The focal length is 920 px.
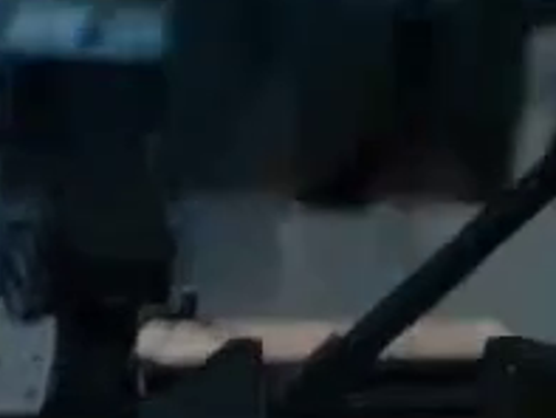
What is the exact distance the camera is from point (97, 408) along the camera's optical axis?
1.939 ft

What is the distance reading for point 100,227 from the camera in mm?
567

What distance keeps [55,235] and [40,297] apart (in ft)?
0.144

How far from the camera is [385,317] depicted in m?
0.610

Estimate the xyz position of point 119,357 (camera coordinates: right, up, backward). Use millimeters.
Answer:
(-105, -99, -610)

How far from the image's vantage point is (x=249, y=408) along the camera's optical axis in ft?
0.274

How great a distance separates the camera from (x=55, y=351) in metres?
0.620

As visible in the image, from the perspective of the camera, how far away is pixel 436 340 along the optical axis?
730mm

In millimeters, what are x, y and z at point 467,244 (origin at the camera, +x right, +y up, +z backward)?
(125, -24, -603)

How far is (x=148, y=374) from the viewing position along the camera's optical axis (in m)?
0.632

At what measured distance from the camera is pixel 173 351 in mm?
664

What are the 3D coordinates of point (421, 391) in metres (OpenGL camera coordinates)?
(0.101, -0.128, -0.639)

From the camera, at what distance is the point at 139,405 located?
0.603 m
